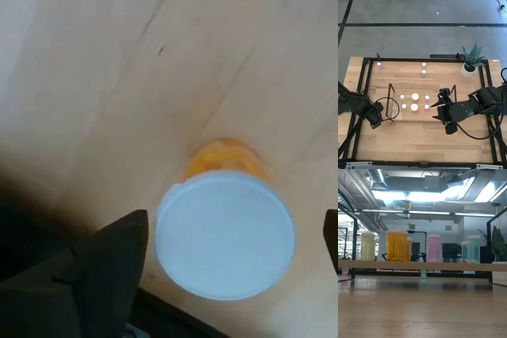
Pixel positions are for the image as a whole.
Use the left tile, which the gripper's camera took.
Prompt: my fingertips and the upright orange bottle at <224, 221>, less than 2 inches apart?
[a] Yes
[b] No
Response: a

